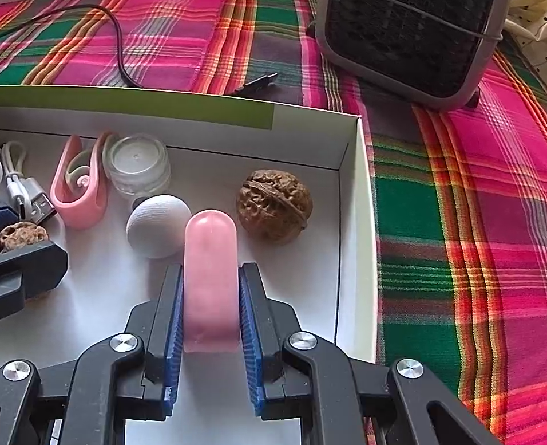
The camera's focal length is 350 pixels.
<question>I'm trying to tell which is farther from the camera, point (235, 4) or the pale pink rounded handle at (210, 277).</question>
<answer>point (235, 4)</answer>
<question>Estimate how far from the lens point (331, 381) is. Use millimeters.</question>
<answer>roughly 72 mm</answer>
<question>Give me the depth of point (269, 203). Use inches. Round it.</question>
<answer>roughly 5 in</answer>
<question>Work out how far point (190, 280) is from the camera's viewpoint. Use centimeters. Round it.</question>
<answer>roughly 11 cm</answer>
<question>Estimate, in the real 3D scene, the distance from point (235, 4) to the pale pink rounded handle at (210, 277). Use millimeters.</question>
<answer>roughly 271 mm</answer>
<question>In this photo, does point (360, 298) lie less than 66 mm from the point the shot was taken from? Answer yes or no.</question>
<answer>no</answer>
